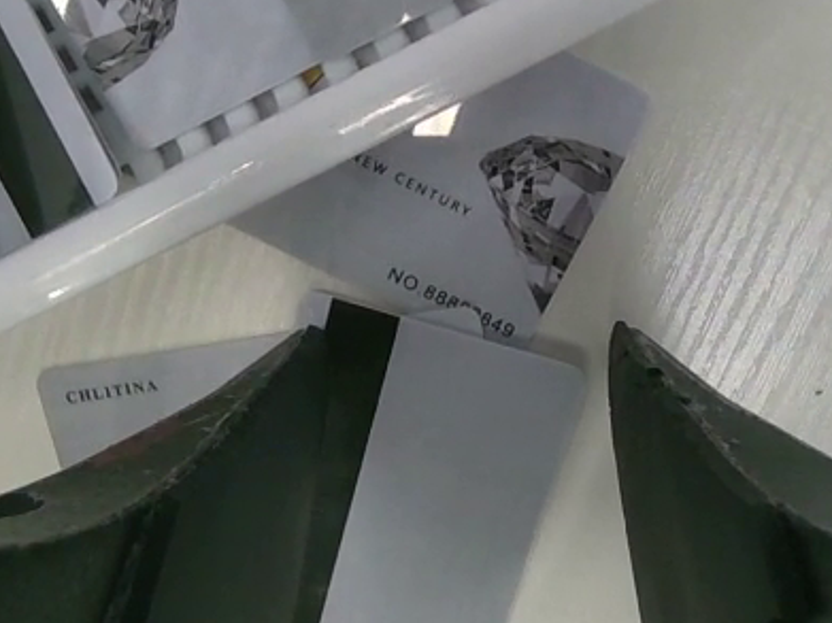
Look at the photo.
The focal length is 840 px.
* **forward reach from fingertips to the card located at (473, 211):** 1.6 cm.
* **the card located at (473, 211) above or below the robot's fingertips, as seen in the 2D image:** Above.
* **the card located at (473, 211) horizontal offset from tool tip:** Right: 0.1 cm.
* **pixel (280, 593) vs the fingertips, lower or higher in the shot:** Lower.
